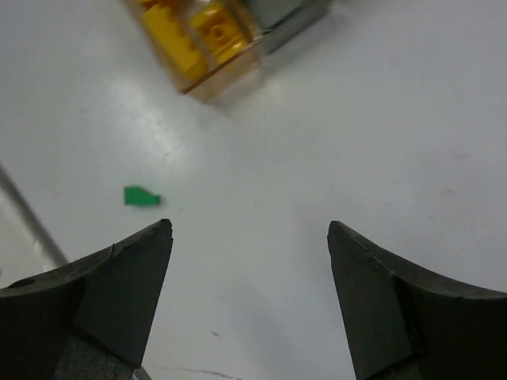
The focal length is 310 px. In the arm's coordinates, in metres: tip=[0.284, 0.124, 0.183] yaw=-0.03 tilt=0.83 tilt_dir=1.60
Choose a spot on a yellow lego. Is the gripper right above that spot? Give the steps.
Yellow lego: at (214, 23)
Spot straight below the gripper: (266, 198)
Error right in the picture ≈ -0.045 m
Error up in the picture ≈ 0.160 m
Picture right, in the arm's axes = (cos(yaw), sin(yaw)) = (cos(-0.03), sin(-0.03)) = (1.000, -0.030)
Picture up, in the arm's axes = (-sin(yaw), cos(yaw)) = (0.030, 1.000)
Move = error right × picture right + error up × picture up = -0.045 × (1.000, -0.030) + 0.160 × (0.030, 1.000) = (-0.040, 0.161) m
New position = tip + move = (0.284, 0.124) + (-0.040, 0.161) = (0.244, 0.285) m
Distance to move = √((-0.040)² + 0.161²) = 0.166 m
Lined up (within 0.02 m)? 0.166 ≥ 0.02, so no
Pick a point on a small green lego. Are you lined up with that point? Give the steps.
Small green lego: at (136, 195)
Spot straight below the gripper: (266, 198)
Error right in the picture ≈ -0.136 m
Error up in the picture ≈ 0.002 m
Picture right, in the arm's axes = (cos(yaw), sin(yaw)) = (cos(-0.03), sin(-0.03)) = (1.000, -0.030)
Picture up, in the arm's axes = (-sin(yaw), cos(yaw)) = (0.030, 1.000)
Move = error right × picture right + error up × picture up = -0.136 × (1.000, -0.030) + 0.002 × (0.030, 1.000) = (-0.136, 0.006) m
New position = tip + move = (0.284, 0.124) + (-0.136, 0.006) = (0.148, 0.130) m
Distance to move = √((-0.136)² + 0.006²) = 0.136 m
Lined up (within 0.02 m)? 0.136 ≥ 0.02, so no
